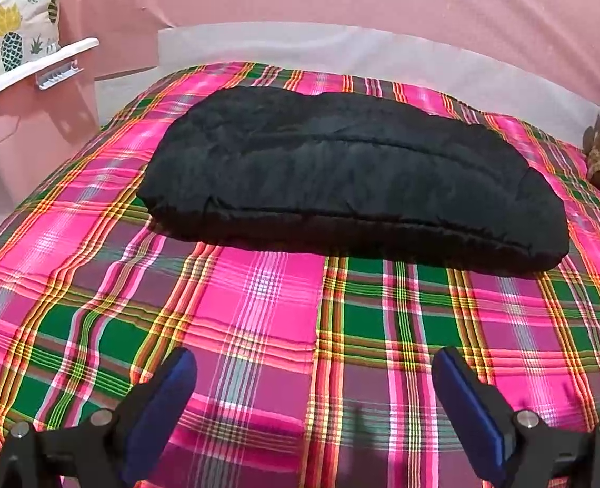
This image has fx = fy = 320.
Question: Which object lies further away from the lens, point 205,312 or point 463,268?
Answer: Point 463,268, it's more distant.

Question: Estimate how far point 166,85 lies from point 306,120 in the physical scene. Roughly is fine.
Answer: Looks like 56 centimeters.

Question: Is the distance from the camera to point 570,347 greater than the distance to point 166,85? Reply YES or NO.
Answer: NO

